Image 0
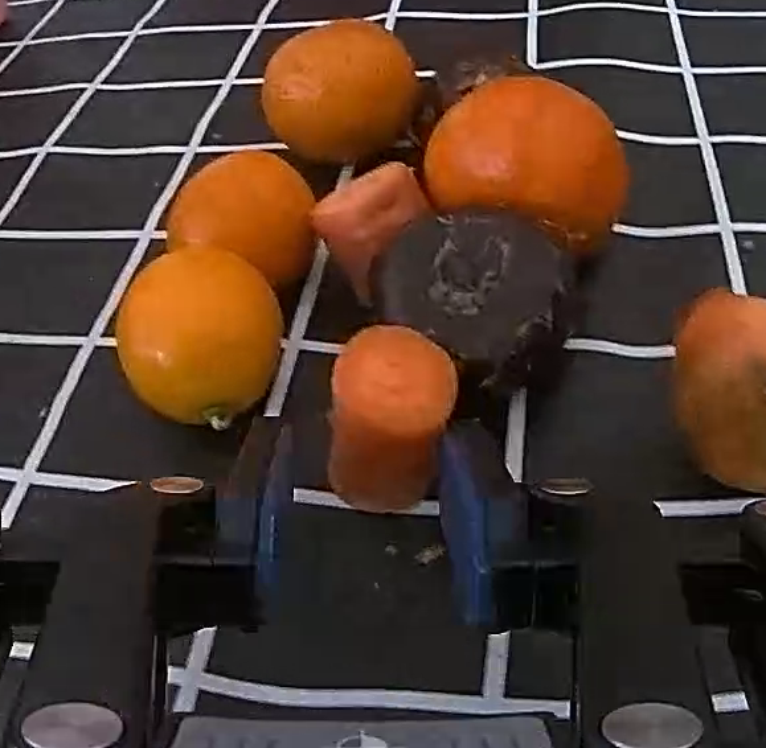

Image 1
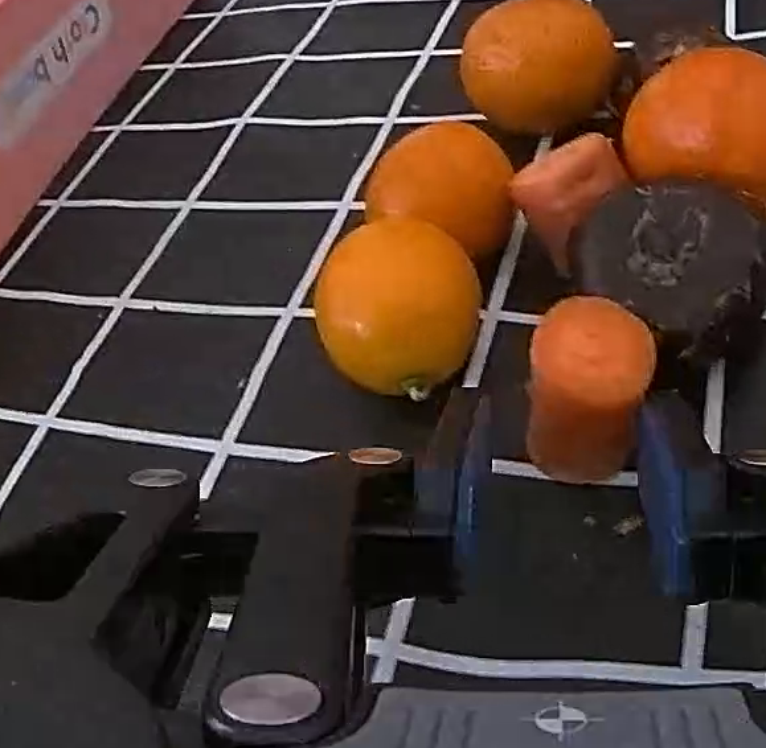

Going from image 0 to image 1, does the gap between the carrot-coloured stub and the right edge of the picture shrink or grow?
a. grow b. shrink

b.

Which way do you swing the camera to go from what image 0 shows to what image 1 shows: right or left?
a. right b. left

b.

